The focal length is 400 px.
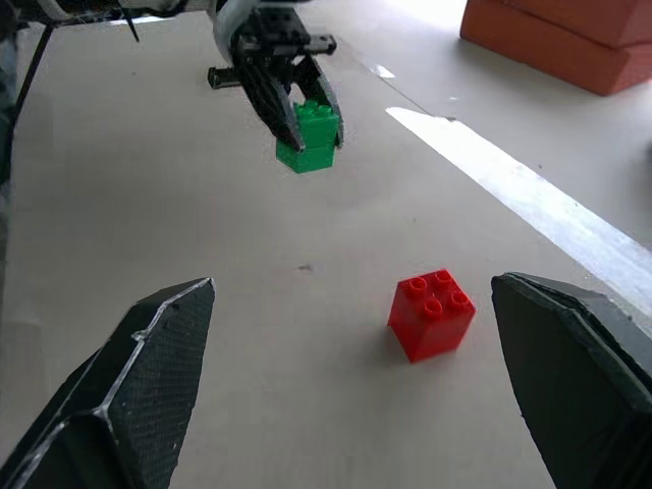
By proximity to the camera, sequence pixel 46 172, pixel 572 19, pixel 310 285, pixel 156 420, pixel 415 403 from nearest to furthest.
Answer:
pixel 156 420 → pixel 415 403 → pixel 310 285 → pixel 46 172 → pixel 572 19

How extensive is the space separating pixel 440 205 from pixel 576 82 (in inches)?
12.48

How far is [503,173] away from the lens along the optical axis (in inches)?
13.61

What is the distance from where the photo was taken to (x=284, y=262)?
0.269m

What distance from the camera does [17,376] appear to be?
211 mm

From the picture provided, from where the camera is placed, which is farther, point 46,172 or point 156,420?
point 46,172

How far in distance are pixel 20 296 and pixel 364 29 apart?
0.574m

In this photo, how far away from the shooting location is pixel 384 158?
1.176ft

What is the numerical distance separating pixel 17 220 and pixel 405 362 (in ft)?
0.975

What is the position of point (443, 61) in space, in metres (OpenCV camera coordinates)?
(0.162, -0.241, 0.521)

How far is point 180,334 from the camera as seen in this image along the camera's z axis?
80mm

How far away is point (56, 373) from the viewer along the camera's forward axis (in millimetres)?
212

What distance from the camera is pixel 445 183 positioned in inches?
13.15

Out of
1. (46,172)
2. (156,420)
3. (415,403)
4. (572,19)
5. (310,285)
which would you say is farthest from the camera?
(572,19)

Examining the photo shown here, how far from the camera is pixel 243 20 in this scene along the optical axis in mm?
271

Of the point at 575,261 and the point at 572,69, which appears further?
the point at 572,69

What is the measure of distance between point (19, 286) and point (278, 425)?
192 mm

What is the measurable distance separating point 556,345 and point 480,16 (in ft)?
2.016

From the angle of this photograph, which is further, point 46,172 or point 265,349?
point 46,172

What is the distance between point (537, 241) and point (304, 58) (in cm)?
21.8

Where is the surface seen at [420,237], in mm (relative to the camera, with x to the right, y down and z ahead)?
(72, -5, 287)

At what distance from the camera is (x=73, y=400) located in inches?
2.25

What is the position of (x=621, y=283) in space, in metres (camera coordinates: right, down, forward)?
(0.198, 0.026, 0.258)
